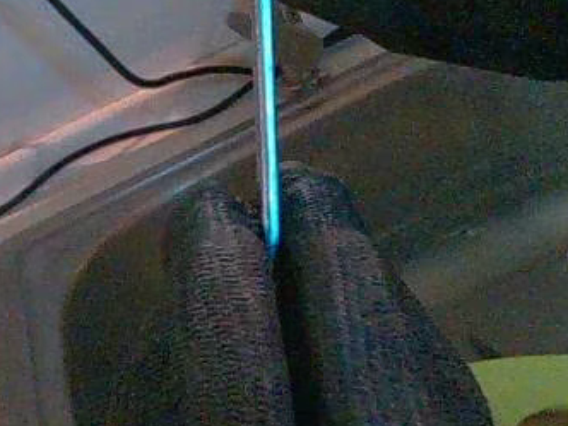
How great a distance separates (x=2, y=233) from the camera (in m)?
0.481

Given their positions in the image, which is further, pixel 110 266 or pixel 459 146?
pixel 459 146

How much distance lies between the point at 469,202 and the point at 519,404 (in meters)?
0.184

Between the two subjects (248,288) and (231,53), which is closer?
(248,288)

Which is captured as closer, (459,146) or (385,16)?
(385,16)

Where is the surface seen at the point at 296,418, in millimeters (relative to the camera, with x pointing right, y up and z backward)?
(1, -19, -65)

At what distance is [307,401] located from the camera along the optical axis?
0.065 m

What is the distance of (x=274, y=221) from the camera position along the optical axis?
3.37 inches

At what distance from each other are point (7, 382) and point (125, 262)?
0.411 feet

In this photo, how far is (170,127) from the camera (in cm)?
53.2

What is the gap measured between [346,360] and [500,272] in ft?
1.685

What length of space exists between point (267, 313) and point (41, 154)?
482 millimetres

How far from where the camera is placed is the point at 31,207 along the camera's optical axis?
1.644 feet

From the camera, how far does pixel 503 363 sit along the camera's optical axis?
1.534 ft

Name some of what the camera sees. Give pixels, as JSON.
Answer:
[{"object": "thin metal utensil handle", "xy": [267, 60]}]

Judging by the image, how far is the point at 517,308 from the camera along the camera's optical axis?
0.520m

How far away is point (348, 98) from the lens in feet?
1.669

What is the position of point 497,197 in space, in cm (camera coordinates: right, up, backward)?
(17.1, 1.3, -57.9)
